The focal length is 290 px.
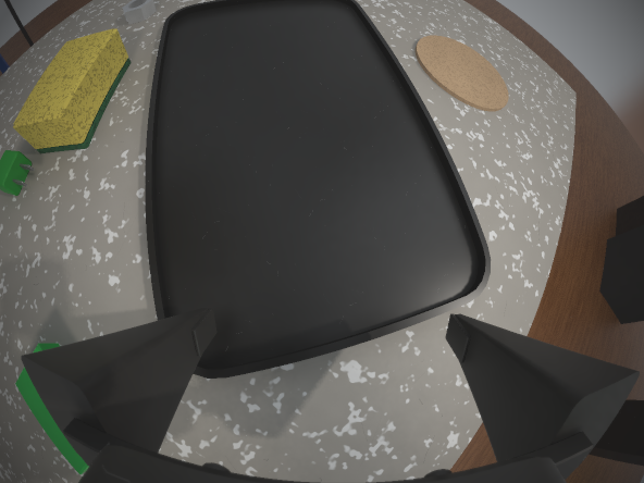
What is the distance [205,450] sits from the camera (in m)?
0.113

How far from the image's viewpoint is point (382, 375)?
0.137 metres

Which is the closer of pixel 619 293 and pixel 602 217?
pixel 619 293

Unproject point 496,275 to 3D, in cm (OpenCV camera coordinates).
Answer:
(11.3, 2.3, 16.2)

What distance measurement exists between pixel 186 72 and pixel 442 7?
327 millimetres

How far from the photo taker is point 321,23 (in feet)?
0.675

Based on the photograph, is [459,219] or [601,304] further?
[601,304]

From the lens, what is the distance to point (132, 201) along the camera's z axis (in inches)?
5.65

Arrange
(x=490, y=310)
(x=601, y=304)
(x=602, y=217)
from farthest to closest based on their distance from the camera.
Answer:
(x=602, y=217) → (x=601, y=304) → (x=490, y=310)

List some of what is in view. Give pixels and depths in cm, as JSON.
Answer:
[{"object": "sponge", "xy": [73, 93], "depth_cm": 11.7}, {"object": "plug", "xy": [14, 173], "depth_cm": 12.0}, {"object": "tray", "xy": [298, 184], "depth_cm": 15.7}, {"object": "nut", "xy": [140, 11], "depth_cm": 17.9}, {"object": "coaster", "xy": [462, 73], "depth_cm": 21.2}]

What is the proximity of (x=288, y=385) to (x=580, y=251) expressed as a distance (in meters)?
2.096

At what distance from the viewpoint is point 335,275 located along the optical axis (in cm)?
14.5

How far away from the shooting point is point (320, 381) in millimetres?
132

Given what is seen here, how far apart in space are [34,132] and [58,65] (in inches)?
2.21

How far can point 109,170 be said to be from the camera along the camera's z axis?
0.146 meters

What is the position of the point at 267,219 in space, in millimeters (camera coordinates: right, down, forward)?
(-29, -12, 149)

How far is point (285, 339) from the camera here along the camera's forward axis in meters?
0.133

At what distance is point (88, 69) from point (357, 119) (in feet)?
0.630
